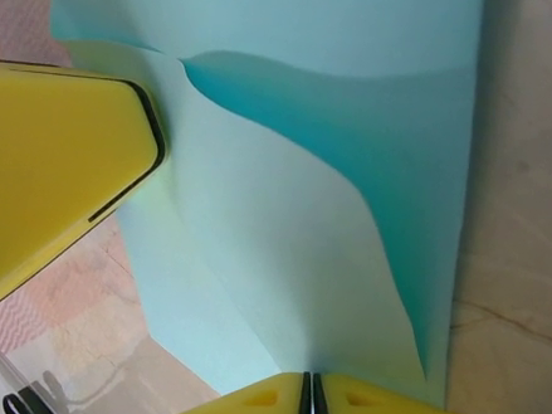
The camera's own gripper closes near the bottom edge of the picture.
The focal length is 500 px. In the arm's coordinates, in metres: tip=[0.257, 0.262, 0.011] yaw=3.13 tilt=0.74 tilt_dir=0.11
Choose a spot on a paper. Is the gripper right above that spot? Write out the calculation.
Paper: pixel (325, 23)
Spot straight below the gripper: (324, 387)
Error right in the picture: about 0.001 m
Error up in the picture: about 0.067 m
Picture right, in the arm's axes = (cos(yaw), sin(yaw)) = (cos(3.13), sin(3.13)) = (-1.000, 0.012)
Picture up, in the arm's axes = (-sin(yaw), cos(yaw)) = (-0.012, -1.000)
Move = error right * picture right + error up * picture up = 0.001 * (-1.000, 0.012) + 0.067 * (-0.012, -1.000) = (-0.002, -0.067) m
New position = tip + move = (0.257, 0.262) + (-0.002, -0.067) = (0.255, 0.195) m
Length of the move = sqrt((-0.002)^2 + (-0.067)^2) = 0.067 m
Lined up (within 0.02 m)? 0.067 >= 0.02, so no
